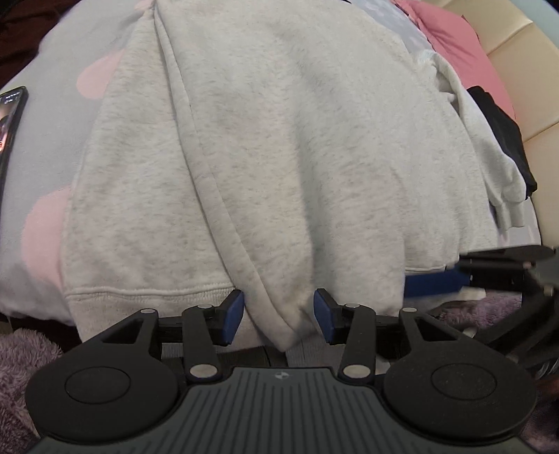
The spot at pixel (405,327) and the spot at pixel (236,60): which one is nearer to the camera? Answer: the spot at pixel (405,327)
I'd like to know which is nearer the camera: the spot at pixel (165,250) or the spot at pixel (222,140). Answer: the spot at pixel (165,250)
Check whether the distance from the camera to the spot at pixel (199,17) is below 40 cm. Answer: yes
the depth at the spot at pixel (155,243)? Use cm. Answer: about 13.6 cm
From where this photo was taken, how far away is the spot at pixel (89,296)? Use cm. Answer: about 11.0 cm
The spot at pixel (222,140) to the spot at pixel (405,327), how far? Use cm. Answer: about 15.3 cm
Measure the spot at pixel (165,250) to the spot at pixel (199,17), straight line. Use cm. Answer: about 23.4 cm
